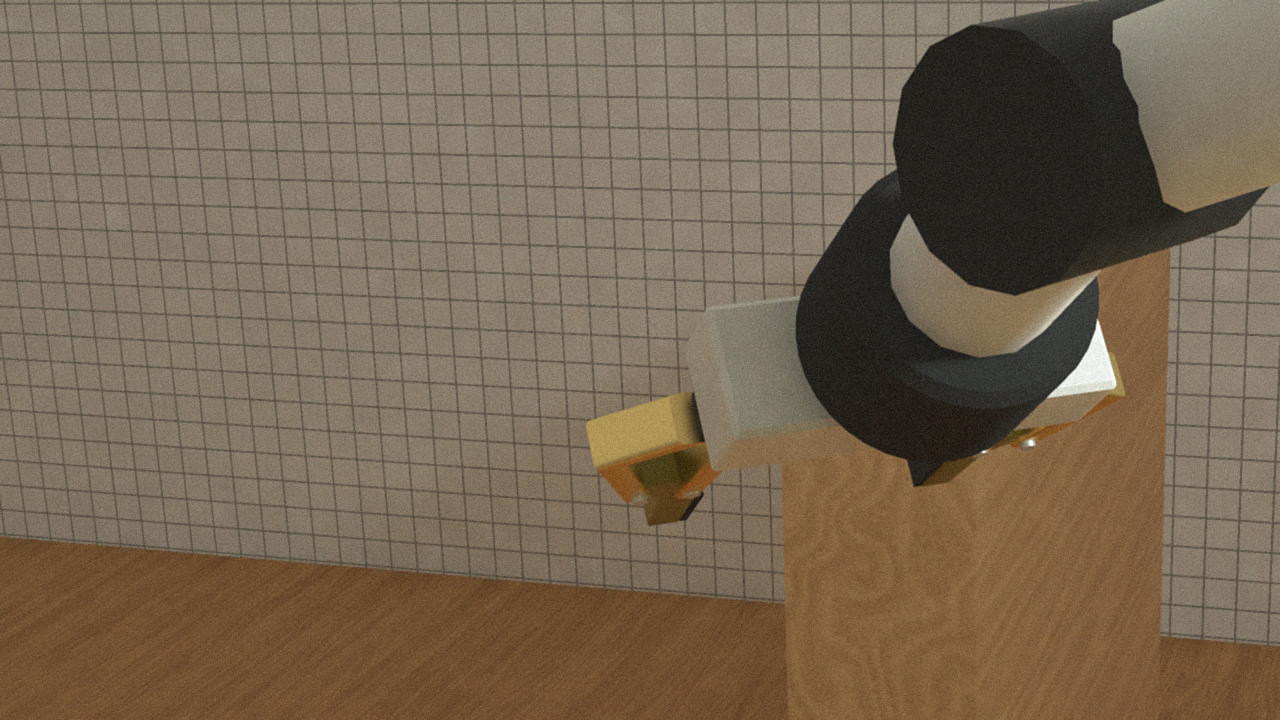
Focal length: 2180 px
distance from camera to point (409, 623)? approx. 2.63 m
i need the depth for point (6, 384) approx. 2.90 m
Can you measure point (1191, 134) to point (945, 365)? approx. 0.10 m
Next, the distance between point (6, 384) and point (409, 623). approx. 0.69 m
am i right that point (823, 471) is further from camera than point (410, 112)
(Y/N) N
